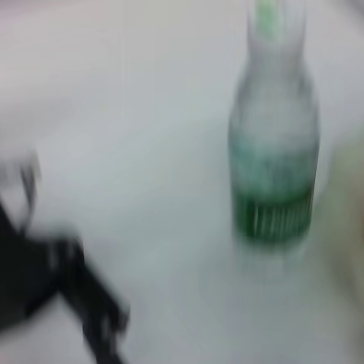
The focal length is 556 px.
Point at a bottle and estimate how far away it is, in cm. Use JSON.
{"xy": [274, 157], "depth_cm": 34.5}
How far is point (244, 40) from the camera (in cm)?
63.4
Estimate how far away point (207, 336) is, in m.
0.389
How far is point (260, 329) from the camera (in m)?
0.391
